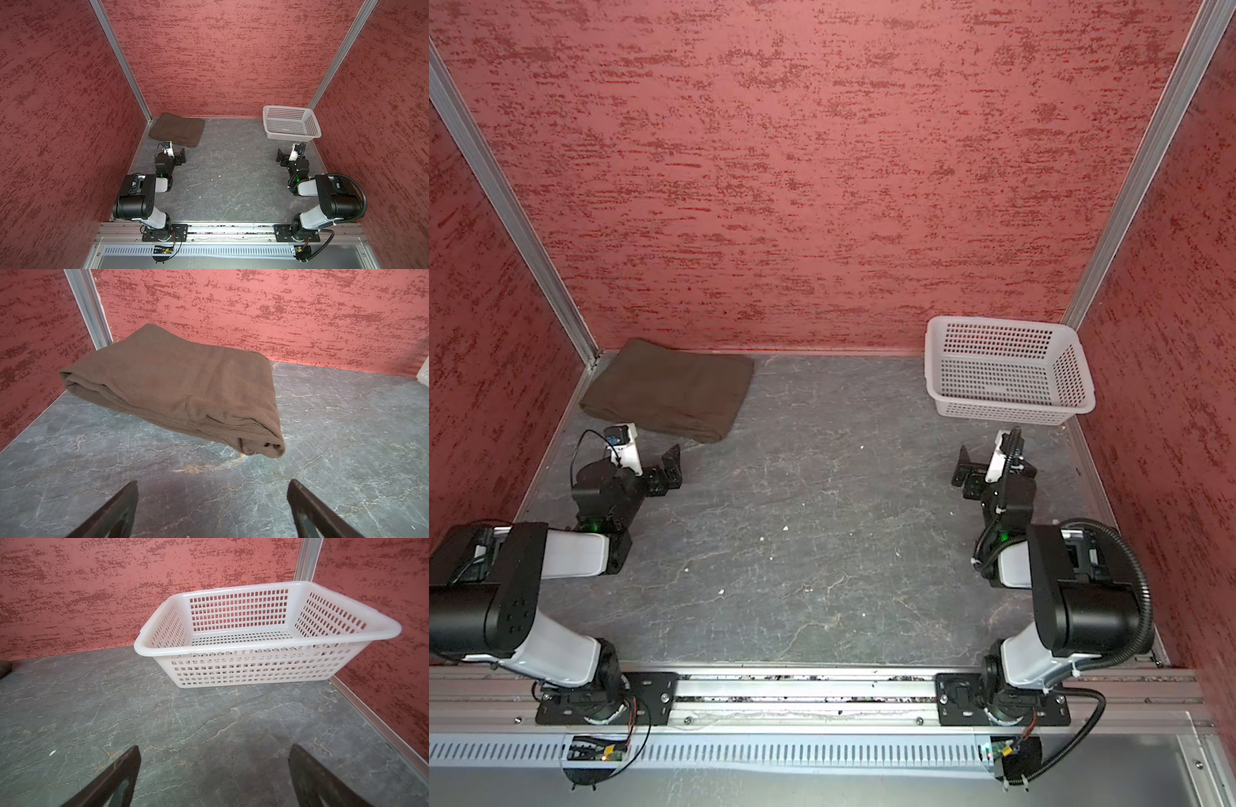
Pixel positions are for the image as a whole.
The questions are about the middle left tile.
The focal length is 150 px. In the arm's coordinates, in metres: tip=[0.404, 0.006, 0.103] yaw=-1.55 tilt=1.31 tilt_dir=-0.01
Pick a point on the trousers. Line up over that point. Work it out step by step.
Trousers: at (176, 388)
Going straight down, the gripper lands at: (201, 526)
Error right in the picture ~ -0.053 m
Error up in the picture ~ 0.172 m
Picture right, in the arm's axes = (cos(yaw), sin(yaw)) = (cos(-1.55), sin(-1.55)) = (0.021, -1.000)
Picture up, in the arm's axes = (-sin(yaw), cos(yaw)) = (1.000, 0.021)
Move = error right * picture right + error up * picture up = -0.053 * (0.021, -1.000) + 0.172 * (1.000, 0.021) = (0.171, 0.057) m
Target = tip + move = (0.404, 0.006) + (0.171, 0.057) = (0.575, 0.063) m
Distance to move = sqrt(0.171**2 + 0.057**2) = 0.180 m
Lined up before moving (within 0.02 m)? 0.180 >= 0.02, so no
